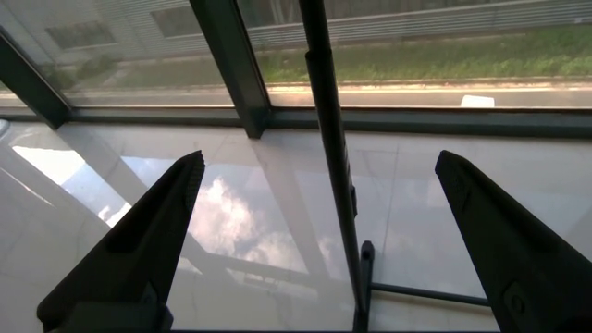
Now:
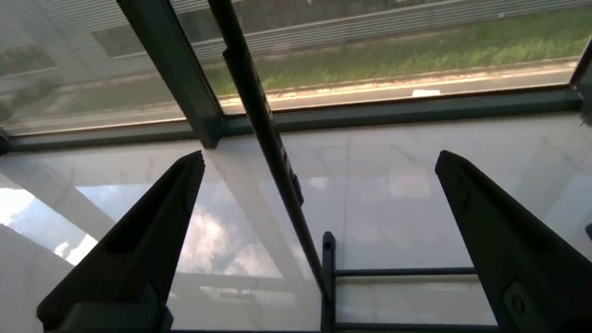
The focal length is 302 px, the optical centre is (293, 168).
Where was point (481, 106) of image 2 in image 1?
[541, 121]
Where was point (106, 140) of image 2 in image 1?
[154, 116]
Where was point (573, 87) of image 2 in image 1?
out of view
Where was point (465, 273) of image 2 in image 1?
hidden
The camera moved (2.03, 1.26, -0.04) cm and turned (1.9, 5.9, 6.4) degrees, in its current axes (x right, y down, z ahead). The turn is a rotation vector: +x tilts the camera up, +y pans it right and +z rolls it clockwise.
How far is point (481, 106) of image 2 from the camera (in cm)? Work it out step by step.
Same point in image 1: (541, 121)
Lens distortion: small
Without the rotation = (541, 121) rotated by (-1.9, -5.9, -6.4) degrees = (486, 111)
Shift in x = 486 - 481 = 5 px, too small to triangulate
Estimated depth ~ 99.7 cm
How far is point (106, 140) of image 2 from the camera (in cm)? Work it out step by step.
Same point in image 1: (154, 116)
Lens distortion: small
Without the rotation = (154, 116) rotated by (-1.9, -5.9, -6.4) degrees = (110, 142)
Shift in x = 110 - 106 = 4 px, too small to triangulate
Estimated depth ~ 140.4 cm
